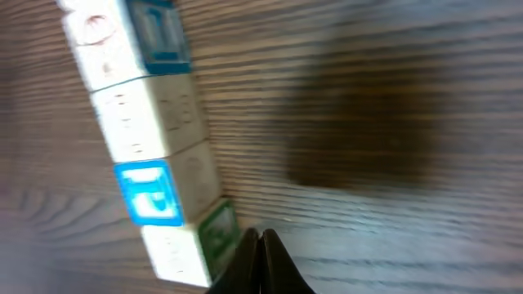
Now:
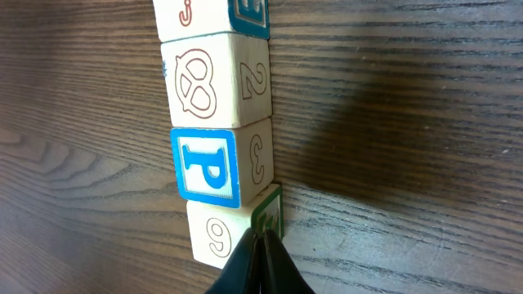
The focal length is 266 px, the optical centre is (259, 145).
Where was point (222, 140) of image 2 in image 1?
[158, 169]
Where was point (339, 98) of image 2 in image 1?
[259, 114]
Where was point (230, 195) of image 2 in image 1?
[175, 216]
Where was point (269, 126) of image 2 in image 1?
[208, 147]
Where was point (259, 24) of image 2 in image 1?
[177, 61]
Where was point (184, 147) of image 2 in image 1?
[127, 179]
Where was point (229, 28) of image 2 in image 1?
[143, 74]
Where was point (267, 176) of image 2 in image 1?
[212, 192]
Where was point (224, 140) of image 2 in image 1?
[160, 168]
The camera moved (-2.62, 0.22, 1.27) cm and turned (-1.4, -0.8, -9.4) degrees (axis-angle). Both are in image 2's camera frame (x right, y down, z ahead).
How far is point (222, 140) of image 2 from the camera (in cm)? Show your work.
In image 1: (158, 169)
Lens distortion: small
Corrected for the turn = (158, 169) rotated by (1.4, 0.8, 9.4) degrees = (160, 146)
Shift in x = 160 − 222 = -62 px
Pixels from centre = 160 − 259 = -99 px
Depth = (focal length × move right − pixels from centre × move ahead) ÷ shift = (266 × (-2.62) − (-99) × 1.27) ÷ (-62) = (-696.92 − (-125.73)) ÷ (-62) = -571.19 ÷ (-62) = 9.2 cm
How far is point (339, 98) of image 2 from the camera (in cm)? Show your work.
In image 1: (259, 114)
Lens distortion: small
Corrected for the turn = (259, 114) rotated by (1.4, 0.8, 9.4) degrees = (268, 108)
Shift in x = 268 − 339 = -71 px
Pixels from centre = 268 − 259 = 9 px
Depth = (focal length × move right − pixels from centre × move ahead) ÷ shift = (266 × (-2.62) − 9 × 1.27) ÷ (-71) = (-696.92 − 11.43) ÷ (-71) = -708.35 ÷ (-71) = 10.0 cm
